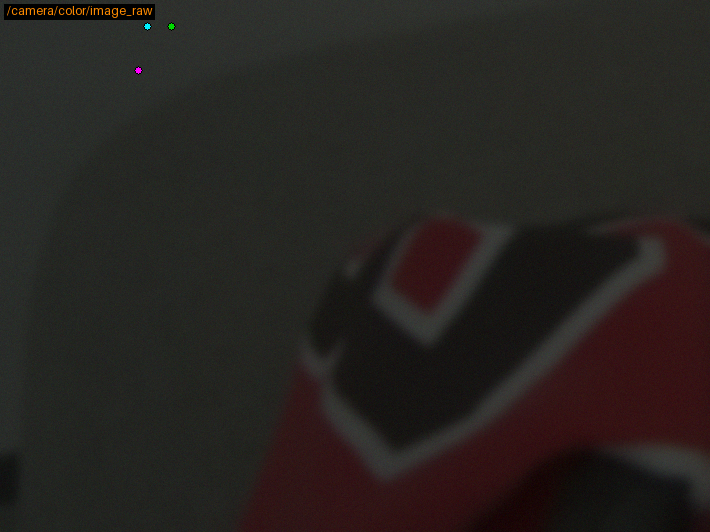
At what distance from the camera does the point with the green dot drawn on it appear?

0.462 m

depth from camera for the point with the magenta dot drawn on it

0.481 m

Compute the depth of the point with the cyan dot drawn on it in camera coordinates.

0.462 m

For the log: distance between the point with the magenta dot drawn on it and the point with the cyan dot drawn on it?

0.027 m

